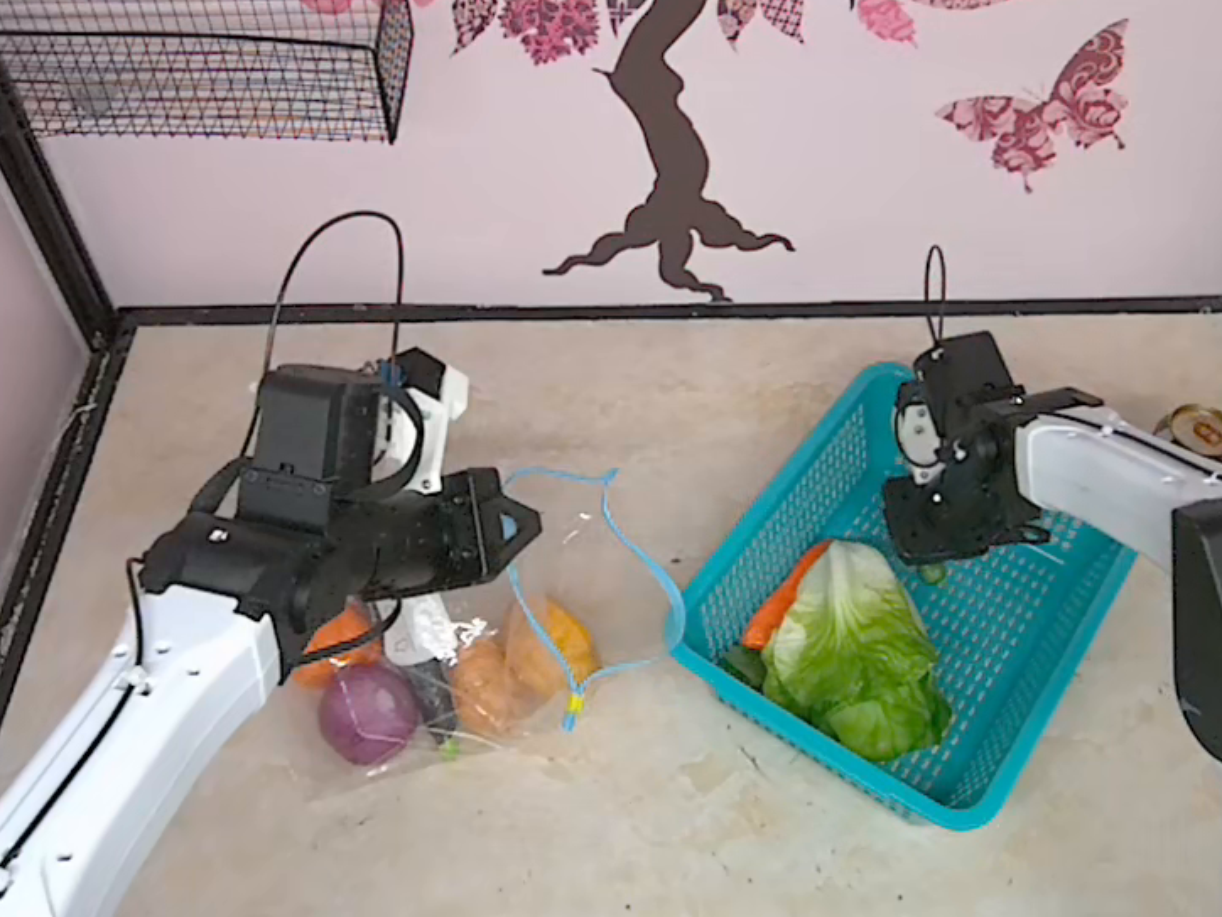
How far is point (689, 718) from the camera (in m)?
0.95
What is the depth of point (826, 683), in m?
0.89
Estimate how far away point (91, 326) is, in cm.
124.7
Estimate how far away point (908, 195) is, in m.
1.20
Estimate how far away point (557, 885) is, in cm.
88.2
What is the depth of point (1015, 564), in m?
1.05
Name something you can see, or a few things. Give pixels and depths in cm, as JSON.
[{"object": "purple toy onion", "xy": [367, 710], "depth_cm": 89.8}, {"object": "brown toy walnut", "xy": [483, 678], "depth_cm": 91.4}]
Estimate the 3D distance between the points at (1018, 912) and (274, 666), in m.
0.58
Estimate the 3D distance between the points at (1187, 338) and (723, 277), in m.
0.46
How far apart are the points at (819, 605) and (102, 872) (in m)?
0.59
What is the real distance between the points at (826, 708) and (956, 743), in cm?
13.1
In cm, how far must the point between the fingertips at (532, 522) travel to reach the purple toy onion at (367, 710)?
20.8
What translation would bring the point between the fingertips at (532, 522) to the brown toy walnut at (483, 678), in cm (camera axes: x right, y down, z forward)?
-4.4, 12.3, 9.5
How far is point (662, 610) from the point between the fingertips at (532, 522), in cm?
11.9
